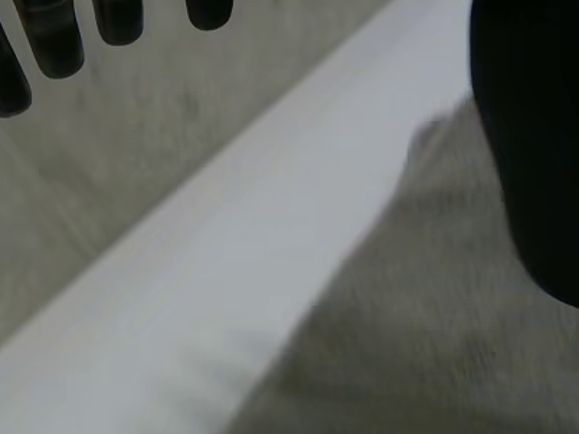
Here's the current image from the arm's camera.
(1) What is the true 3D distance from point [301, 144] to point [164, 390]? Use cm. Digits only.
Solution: 30.1
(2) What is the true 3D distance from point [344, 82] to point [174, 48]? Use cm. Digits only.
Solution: 21.2
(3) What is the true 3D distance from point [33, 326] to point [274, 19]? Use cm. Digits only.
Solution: 50.3
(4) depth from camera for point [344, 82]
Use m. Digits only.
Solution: 0.660
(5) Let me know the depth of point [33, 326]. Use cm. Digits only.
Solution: 55.4
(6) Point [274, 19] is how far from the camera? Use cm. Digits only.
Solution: 77.9
